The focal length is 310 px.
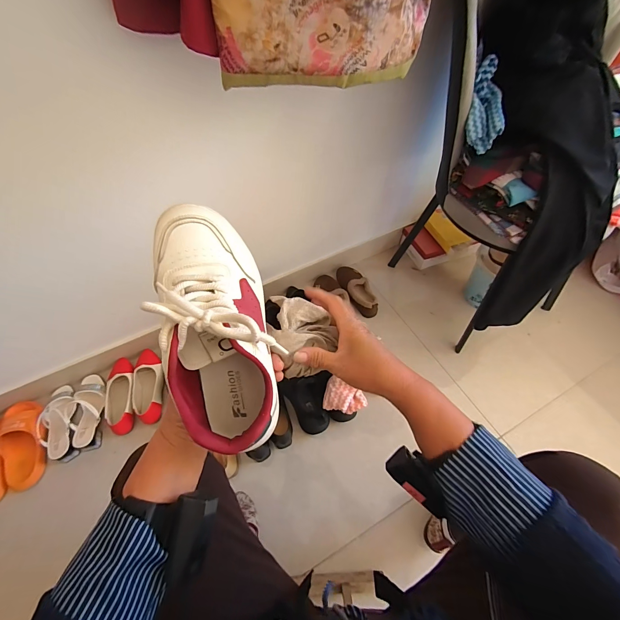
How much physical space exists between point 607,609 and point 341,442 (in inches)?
43.17

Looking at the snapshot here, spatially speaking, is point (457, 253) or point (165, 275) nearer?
point (165, 275)

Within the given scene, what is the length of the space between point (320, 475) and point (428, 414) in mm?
1123

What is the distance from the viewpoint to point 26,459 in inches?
34.57

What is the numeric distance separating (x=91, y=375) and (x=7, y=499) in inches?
15.36

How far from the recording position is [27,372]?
929 mm

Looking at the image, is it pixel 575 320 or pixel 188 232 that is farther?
pixel 575 320

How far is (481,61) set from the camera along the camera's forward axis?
26.10 inches

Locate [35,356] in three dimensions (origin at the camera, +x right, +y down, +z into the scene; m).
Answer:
(-0.824, 0.139, 0.927)

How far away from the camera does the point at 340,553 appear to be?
759mm

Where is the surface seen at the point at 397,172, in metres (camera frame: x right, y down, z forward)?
(0.299, -0.471, 1.059)

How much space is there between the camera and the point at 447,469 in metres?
0.28

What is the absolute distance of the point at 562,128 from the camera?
0.65 metres

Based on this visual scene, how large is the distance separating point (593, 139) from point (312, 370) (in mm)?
760

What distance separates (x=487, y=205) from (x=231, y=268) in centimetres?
69.7

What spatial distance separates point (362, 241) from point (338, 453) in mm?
855

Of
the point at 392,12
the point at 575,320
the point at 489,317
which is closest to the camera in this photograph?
the point at 392,12

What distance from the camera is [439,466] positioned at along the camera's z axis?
288 millimetres

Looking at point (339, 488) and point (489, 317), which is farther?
point (339, 488)

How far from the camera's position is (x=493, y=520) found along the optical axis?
0.863 feet

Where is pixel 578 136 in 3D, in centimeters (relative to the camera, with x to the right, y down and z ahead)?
(55.5, -35.8, 63.7)

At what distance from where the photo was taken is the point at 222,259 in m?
0.30

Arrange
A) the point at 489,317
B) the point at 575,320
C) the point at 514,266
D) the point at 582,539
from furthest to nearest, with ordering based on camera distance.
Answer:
the point at 575,320 > the point at 489,317 > the point at 514,266 > the point at 582,539
